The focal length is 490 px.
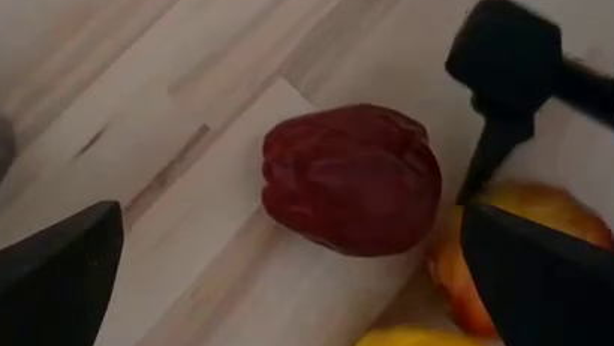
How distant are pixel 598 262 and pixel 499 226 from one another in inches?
0.76

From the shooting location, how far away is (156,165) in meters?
0.258

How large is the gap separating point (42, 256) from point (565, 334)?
0.085m

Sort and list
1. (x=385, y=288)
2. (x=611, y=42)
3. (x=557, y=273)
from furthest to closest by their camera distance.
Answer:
(x=611, y=42) > (x=385, y=288) > (x=557, y=273)

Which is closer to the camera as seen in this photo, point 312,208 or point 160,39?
point 312,208

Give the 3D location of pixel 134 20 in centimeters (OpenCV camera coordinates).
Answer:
(-9.6, -8.5, 25.7)

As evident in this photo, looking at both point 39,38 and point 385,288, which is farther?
point 385,288

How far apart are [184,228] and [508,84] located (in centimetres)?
17.3

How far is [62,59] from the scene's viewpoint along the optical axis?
0.811 ft

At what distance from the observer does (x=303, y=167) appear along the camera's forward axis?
22.3 cm

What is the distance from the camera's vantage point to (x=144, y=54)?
0.258m

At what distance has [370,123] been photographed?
23.0cm

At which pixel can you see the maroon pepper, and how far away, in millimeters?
(354, 175), 215 millimeters

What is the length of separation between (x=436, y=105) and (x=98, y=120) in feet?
0.647

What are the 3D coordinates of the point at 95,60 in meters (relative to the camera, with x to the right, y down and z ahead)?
(-0.116, -0.061, 0.252)

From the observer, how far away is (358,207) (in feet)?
0.710

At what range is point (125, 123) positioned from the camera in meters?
0.255

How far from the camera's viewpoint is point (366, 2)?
0.291m
